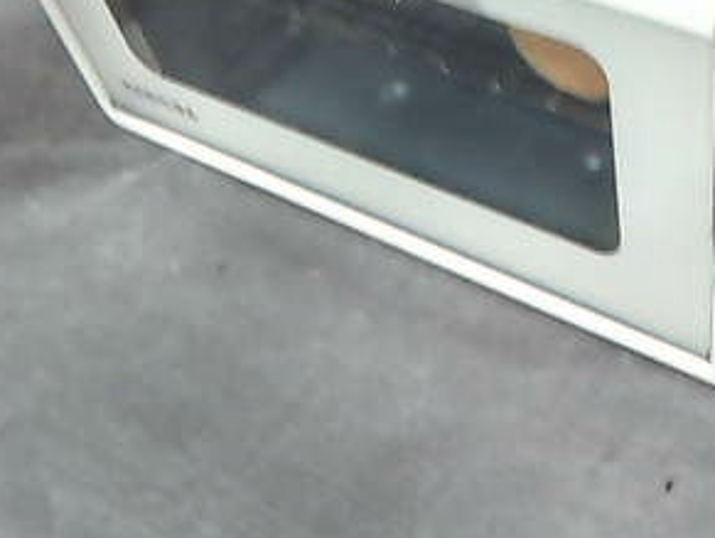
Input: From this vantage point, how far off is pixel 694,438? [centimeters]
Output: 39.2 centimeters
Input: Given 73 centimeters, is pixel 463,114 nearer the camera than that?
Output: yes
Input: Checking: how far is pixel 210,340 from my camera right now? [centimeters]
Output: 47.4 centimeters
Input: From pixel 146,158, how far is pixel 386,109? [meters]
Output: 0.176 meters
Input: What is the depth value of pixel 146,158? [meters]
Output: 0.555 meters
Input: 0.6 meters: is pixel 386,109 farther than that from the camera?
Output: no
